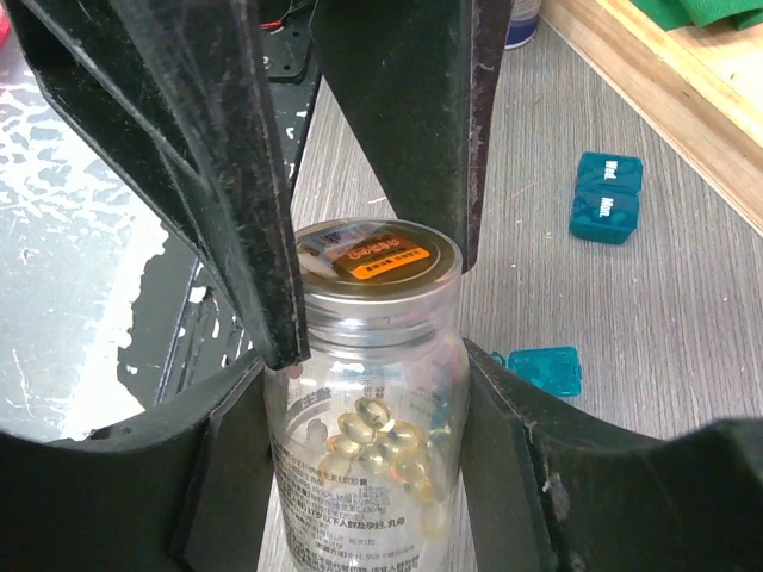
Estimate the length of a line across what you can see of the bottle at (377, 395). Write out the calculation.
Physical span ≈ 4.7 cm
Opposite edges: (266, 395), (467, 395)
Apparent span = 467 − 266 = 201 px
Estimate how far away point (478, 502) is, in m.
0.108
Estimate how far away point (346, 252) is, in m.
0.100
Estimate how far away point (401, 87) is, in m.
0.094
